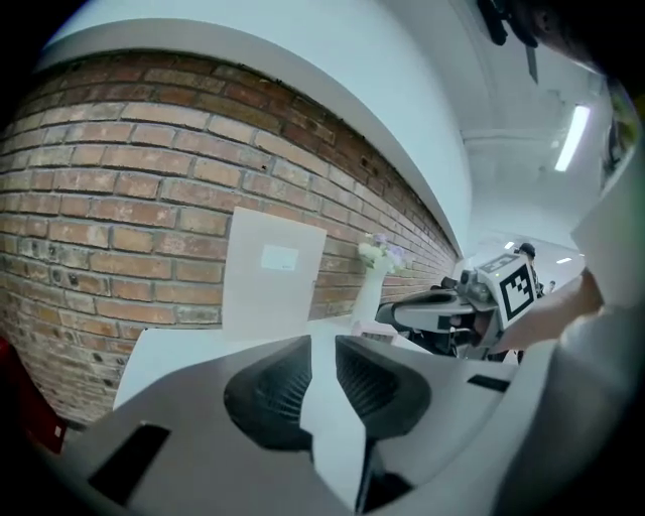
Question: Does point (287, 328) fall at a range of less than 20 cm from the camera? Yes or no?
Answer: no

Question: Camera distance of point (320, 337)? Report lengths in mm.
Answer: ~457 mm

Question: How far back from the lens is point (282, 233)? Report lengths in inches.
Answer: ~13.7 in

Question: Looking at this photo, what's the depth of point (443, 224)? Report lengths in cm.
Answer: ~108.2 cm

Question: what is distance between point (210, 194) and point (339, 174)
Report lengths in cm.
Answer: ~39.9 cm

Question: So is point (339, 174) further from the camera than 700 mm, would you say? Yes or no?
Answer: no

